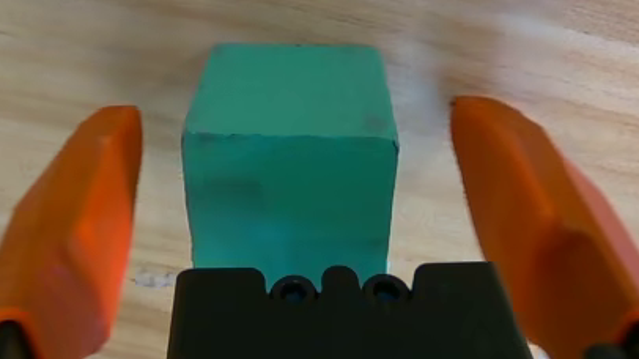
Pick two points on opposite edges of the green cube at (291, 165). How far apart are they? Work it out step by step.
Actual size ≈ 3.9 cm
Edge pixels: (183, 165), (395, 165)
Size in pixels = 395 - 183 = 212 px
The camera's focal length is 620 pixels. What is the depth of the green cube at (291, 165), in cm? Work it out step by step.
Distance from the camera = focal length · actual size / size in pixels = 620 · 3.9 / 212 = 11.4 cm
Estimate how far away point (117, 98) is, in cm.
16.0
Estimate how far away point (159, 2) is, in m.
0.15
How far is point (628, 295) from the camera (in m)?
0.09
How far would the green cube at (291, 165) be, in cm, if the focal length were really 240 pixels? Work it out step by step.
Distance from the camera = focal length · actual size / size in pixels = 240 · 3.9 / 212 = 4.4 cm
